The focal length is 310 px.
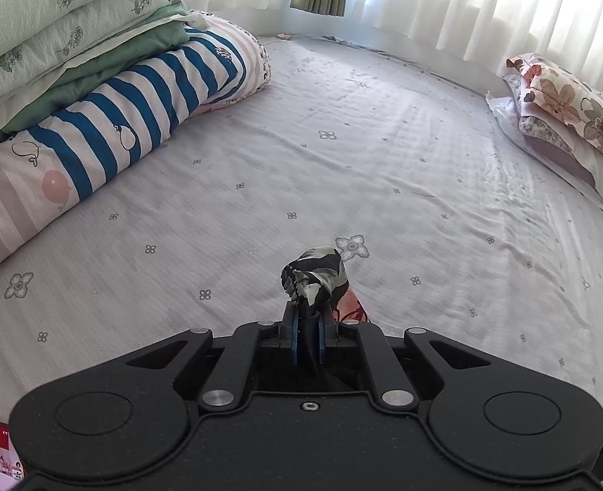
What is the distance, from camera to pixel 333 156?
473 mm

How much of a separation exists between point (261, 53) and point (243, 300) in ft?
1.850

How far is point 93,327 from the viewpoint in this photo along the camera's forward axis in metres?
0.227

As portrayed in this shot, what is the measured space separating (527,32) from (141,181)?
4.826 ft

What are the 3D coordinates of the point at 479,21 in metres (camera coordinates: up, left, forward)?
(0.935, -0.744, 0.865)

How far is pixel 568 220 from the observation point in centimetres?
52.2

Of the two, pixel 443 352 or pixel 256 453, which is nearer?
pixel 256 453

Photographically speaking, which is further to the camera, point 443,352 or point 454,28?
point 454,28

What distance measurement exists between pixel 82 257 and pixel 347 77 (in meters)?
0.828

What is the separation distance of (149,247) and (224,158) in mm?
187

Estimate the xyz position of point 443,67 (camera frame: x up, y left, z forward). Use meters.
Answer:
(0.793, -0.632, 1.100)

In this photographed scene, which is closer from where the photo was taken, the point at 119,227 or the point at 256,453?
the point at 256,453

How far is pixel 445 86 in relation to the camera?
40.08 inches

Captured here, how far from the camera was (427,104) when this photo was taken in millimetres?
790

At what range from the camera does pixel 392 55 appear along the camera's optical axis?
3.868 ft

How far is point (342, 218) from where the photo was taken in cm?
37.5

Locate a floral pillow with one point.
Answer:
[577,111]

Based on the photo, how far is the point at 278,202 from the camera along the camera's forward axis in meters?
0.376

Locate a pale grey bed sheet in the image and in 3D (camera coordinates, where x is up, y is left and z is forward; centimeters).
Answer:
(352,172), at (10.9, -7.6, 44.9)
